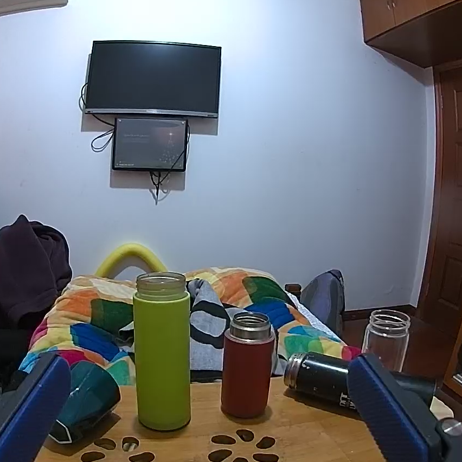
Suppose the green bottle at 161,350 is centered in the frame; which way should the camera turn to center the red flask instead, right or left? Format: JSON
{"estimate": "right"}
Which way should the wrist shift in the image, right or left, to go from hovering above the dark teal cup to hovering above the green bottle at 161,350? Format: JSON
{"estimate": "right"}
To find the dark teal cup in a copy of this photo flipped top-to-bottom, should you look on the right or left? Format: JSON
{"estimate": "left"}
